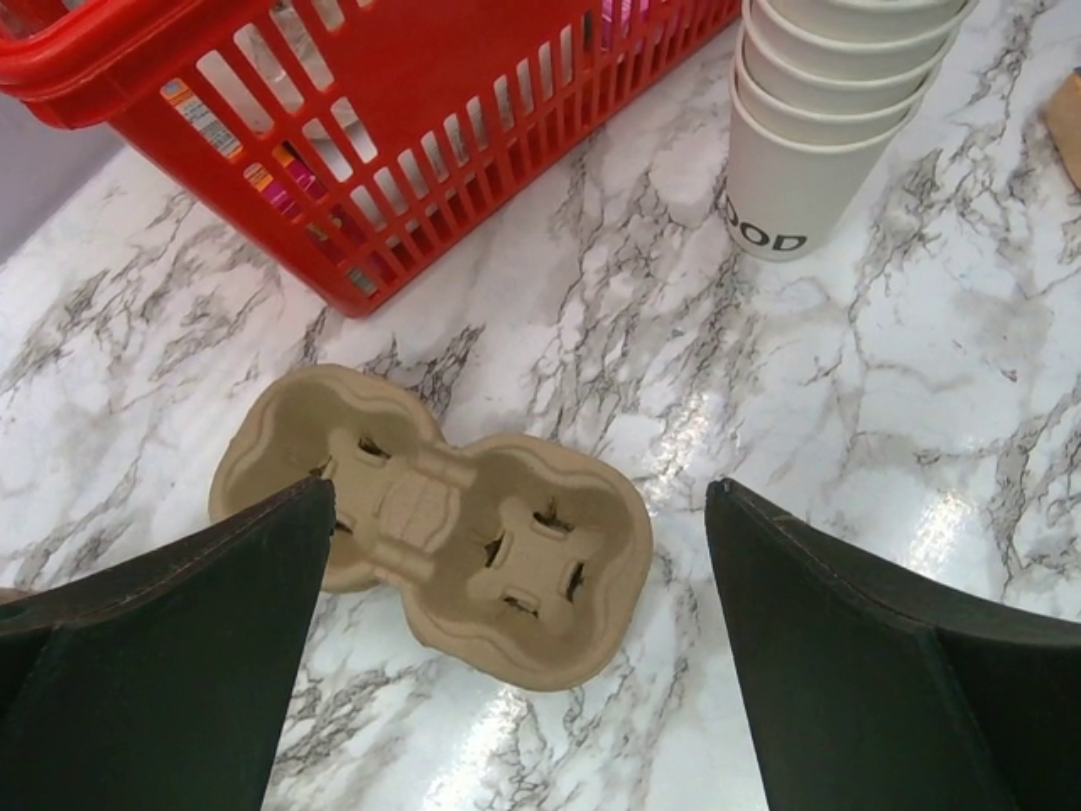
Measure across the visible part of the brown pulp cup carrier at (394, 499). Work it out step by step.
True size ≈ 21.2 cm
Opposite edges: (241, 429), (632, 608)
Size in pixels = √((632 − 241)² + (608 − 429)²) = 430 px
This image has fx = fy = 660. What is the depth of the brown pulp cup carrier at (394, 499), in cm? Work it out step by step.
Distance from the camera = focal length × true size ÷ size in pixels = 660 × 21.2 ÷ 430 = 32.5 cm
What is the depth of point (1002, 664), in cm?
5.4
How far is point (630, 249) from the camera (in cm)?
41.7
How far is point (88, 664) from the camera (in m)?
0.071
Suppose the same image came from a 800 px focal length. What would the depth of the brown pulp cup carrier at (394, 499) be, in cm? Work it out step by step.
Distance from the camera = focal length × true size ÷ size in pixels = 800 × 21.2 ÷ 430 = 39.4 cm
